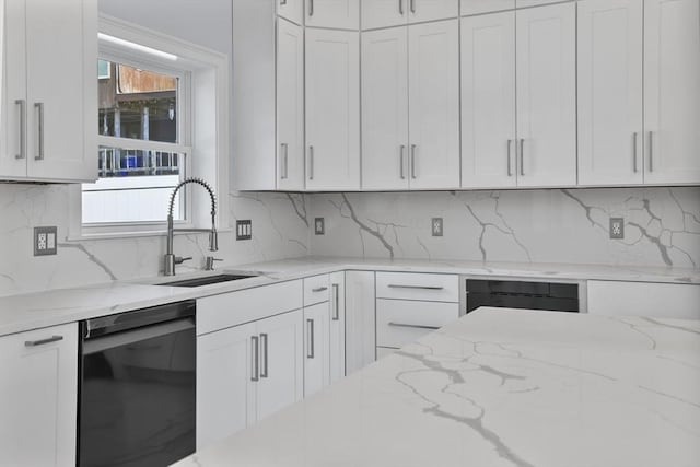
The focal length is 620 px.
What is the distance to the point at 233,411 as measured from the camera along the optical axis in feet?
9.18

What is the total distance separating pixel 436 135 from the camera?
148 inches

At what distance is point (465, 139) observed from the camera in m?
3.67

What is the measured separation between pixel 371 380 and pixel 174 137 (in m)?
2.73

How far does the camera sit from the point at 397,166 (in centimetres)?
386

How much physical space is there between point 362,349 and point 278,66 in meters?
1.75

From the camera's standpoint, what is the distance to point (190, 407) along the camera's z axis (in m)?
2.52

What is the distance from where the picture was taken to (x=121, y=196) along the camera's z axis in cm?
312

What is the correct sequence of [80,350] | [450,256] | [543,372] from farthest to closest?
[450,256]
[80,350]
[543,372]

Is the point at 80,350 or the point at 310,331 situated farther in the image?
the point at 310,331

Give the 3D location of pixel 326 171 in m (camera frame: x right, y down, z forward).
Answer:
(-0.15, -0.39, 3.90)

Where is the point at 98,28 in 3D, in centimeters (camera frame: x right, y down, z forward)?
(-111, -90, 275)

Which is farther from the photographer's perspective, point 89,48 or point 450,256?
point 450,256

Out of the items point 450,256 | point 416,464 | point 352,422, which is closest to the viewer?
point 416,464

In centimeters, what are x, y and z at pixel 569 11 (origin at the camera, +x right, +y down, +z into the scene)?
(121, -122, 342)

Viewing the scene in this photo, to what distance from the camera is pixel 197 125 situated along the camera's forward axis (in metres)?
3.59

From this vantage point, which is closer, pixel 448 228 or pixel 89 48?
pixel 89 48

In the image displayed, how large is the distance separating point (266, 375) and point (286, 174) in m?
1.25

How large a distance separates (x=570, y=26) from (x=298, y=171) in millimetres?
1751

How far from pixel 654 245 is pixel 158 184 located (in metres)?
2.83

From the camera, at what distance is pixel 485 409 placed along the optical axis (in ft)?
3.00

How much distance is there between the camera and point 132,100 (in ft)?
10.4

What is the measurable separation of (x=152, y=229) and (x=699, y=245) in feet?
9.85
